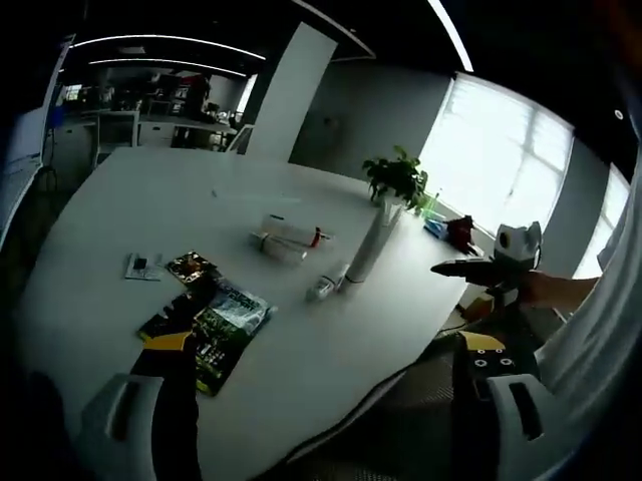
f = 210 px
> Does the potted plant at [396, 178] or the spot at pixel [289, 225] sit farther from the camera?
The potted plant at [396, 178]
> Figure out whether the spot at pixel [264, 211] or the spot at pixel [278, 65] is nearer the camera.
The spot at pixel [264, 211]
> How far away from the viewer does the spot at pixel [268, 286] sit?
32.3 centimetres
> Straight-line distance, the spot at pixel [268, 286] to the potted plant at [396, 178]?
93.2 centimetres
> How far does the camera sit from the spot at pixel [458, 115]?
194.1 centimetres
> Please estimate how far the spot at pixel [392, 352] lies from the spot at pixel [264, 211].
45.0 centimetres
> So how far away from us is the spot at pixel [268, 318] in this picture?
26.8 centimetres
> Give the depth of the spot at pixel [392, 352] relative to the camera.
28.9 centimetres
